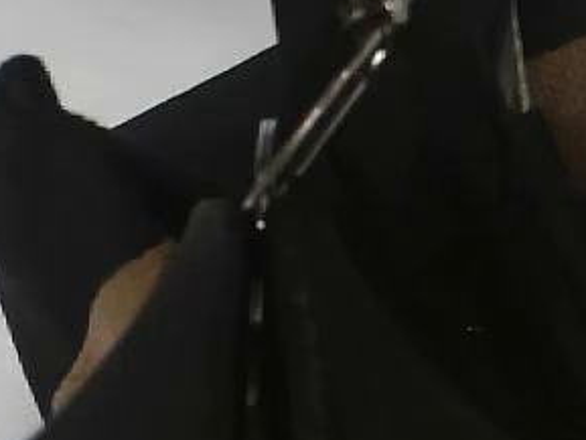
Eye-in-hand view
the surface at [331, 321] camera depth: 9.2 cm.
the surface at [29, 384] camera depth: 32.0 cm.
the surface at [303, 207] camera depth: 11.6 cm.
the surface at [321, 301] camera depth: 9.5 cm.
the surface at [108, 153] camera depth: 14.9 cm.
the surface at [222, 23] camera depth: 34.6 cm.
